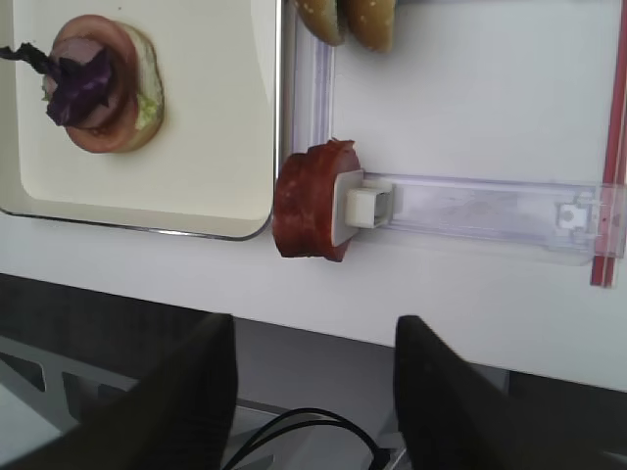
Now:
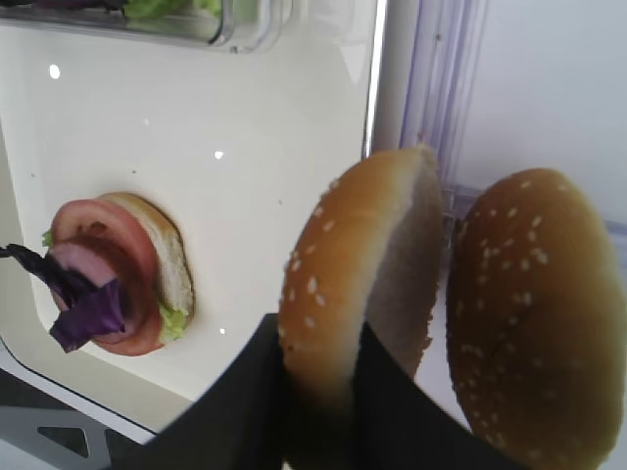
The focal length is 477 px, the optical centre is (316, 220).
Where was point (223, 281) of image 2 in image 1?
[187, 79]
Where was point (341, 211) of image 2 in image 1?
out of view
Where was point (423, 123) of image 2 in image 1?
out of view
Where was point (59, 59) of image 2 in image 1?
out of view
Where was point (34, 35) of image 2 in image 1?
out of view
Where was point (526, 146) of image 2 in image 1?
out of view
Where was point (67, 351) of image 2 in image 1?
[60, 121]
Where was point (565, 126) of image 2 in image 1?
out of view
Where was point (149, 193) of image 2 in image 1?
[130, 21]
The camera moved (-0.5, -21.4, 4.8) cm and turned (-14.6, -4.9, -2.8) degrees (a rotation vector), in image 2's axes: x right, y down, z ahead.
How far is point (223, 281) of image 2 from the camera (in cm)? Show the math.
Match in image 1: (187, 79)
Lens distortion: small
With the camera's turn undone = (187, 79) rotated by (14.6, 4.9, 2.8) degrees = (228, -69)
Parallax in y = -69 - 281 = -350 px
Pixels from centre = -69 - 220 = -289 px
Depth = (focal length × move down - pixels from centre × move ahead) / parallax = (477 × (-21.4) - (-289) × 4.8) / (-350) = (-10207.8 - (-1387.2)) / (-350) = -8820.6 / (-350) = 25.2 cm
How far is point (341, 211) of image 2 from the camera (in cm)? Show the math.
Match in image 1: out of view, so can't triangulate
Estimated depth ≈ 10.0 cm
